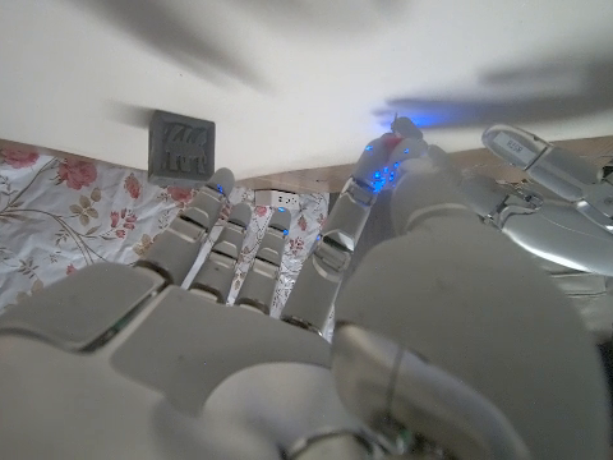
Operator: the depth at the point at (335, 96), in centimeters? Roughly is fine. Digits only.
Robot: 22
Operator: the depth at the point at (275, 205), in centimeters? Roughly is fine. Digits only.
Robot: 86
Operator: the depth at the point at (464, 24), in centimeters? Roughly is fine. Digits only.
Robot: 15
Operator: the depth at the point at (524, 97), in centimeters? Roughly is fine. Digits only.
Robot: 23
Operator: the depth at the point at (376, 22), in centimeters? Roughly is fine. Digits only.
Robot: 15
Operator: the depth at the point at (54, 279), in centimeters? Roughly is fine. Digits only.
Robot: 45
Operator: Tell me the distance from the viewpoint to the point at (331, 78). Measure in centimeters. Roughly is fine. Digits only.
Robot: 20
